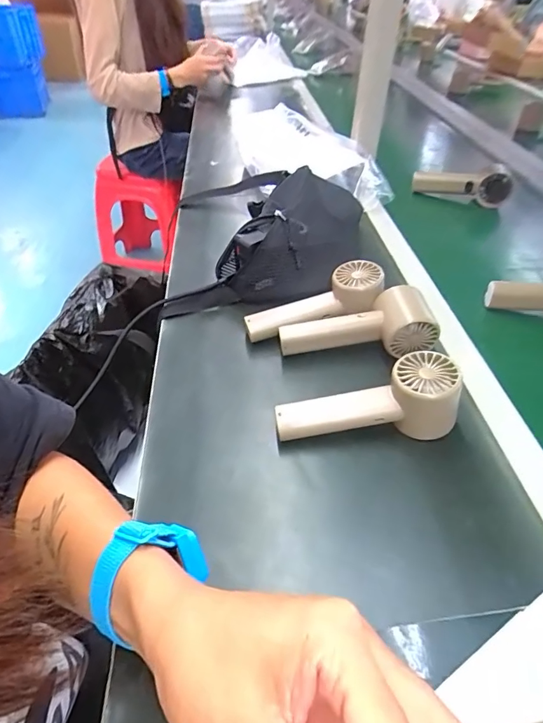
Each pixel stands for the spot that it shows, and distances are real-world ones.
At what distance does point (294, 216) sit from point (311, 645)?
0.509 m

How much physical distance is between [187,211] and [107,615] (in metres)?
0.668

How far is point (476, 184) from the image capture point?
2.405 ft

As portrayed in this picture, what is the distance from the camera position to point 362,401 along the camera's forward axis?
1.259ft

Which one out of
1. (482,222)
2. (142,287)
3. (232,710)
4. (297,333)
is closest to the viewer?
(232,710)

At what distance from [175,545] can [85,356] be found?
58.1cm

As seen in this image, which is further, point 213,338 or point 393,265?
point 393,265

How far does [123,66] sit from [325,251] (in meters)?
1.182

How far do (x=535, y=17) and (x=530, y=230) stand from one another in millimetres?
1761

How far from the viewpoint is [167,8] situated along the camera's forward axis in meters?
1.197

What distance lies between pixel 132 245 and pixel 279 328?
1.687 metres

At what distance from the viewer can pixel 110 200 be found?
5.150ft

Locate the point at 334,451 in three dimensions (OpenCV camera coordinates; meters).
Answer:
(0.055, 0.079, 0.383)

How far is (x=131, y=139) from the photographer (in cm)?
141.2

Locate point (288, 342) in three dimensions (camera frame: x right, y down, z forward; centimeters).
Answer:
(1.8, -1.9, 45.3)

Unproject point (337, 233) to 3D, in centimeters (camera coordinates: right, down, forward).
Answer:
(8.7, -16.7, 56.8)

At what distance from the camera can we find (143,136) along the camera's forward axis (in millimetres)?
1386

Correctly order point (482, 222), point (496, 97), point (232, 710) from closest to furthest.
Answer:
point (232, 710) → point (482, 222) → point (496, 97)

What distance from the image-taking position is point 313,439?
388 millimetres

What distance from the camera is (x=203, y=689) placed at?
147 millimetres

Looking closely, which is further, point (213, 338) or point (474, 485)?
point (213, 338)

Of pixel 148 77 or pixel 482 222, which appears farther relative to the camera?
pixel 148 77

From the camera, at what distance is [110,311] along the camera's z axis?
0.816 m
